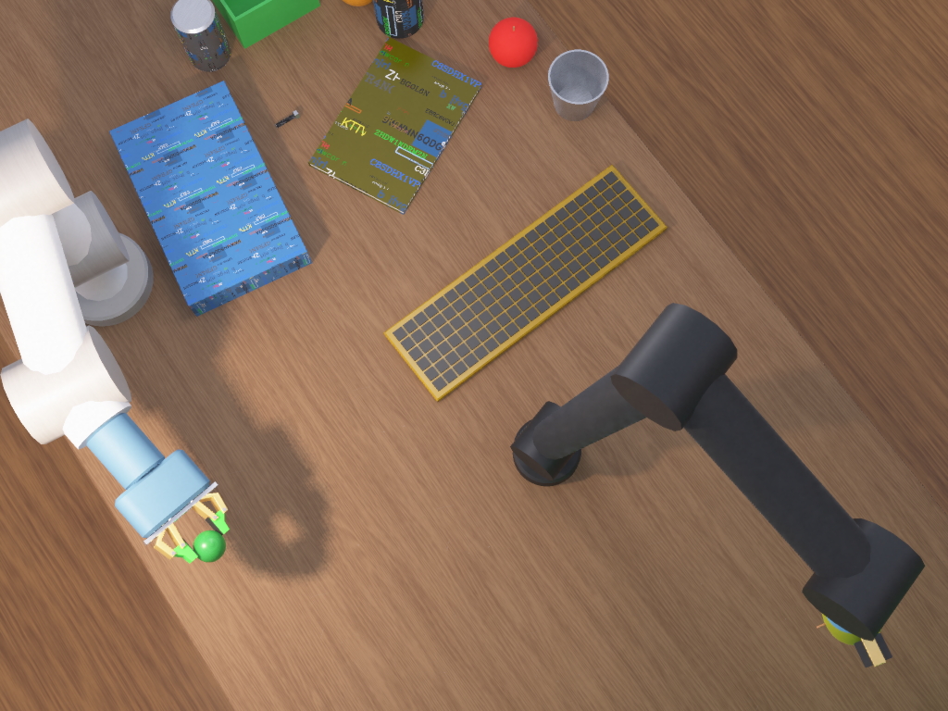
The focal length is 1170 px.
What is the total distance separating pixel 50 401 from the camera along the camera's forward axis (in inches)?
55.31

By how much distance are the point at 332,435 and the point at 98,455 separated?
36.1 cm

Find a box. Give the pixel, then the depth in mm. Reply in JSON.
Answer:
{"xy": [210, 198], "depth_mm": 1735}

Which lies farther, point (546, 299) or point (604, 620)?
point (546, 299)

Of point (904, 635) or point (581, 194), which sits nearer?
point (904, 635)

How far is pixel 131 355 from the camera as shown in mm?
1726

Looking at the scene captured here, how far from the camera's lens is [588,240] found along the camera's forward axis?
174.9cm

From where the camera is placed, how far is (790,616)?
161.8 cm

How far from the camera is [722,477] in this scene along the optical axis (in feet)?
5.479

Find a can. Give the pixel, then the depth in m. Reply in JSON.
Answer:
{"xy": [201, 33], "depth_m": 1.740}

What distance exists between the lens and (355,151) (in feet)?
5.894

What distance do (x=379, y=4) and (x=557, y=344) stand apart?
22.98 inches

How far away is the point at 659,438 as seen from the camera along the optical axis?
5.531 ft

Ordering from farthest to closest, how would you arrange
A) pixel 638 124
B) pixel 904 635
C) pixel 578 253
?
1. pixel 638 124
2. pixel 578 253
3. pixel 904 635

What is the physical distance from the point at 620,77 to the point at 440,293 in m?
1.192

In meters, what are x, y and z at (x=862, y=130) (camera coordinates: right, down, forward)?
(0.885, -0.514, 2.674)

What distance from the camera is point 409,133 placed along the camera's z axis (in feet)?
5.917

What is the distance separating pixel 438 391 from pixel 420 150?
1.249 feet

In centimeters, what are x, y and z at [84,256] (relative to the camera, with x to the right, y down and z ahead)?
(-51.9, -13.2, 156.6)
